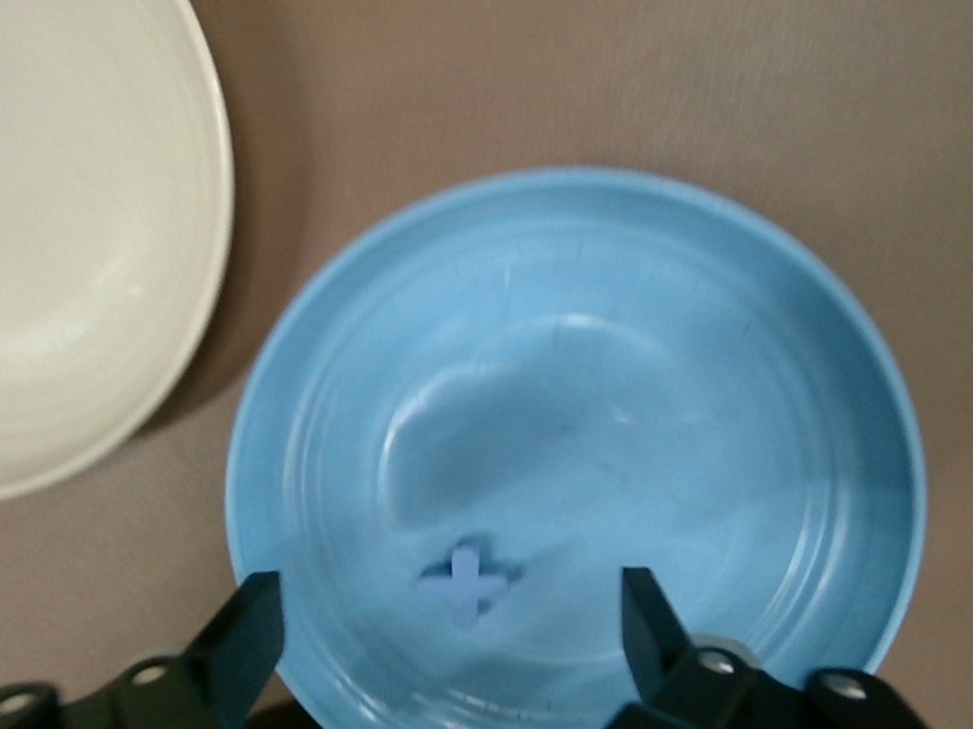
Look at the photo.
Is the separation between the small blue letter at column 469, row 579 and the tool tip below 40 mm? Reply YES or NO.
YES

